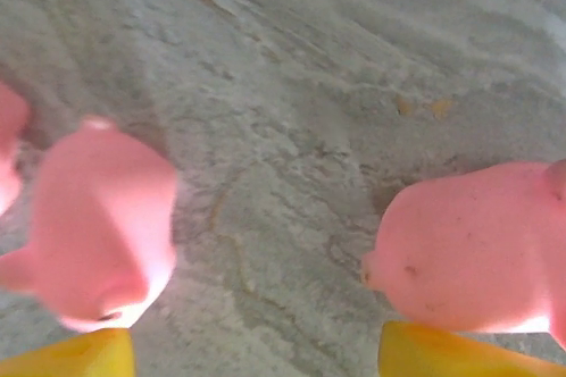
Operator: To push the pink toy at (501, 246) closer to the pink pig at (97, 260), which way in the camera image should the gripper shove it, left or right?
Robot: left
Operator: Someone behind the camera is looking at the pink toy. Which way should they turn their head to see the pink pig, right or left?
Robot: left
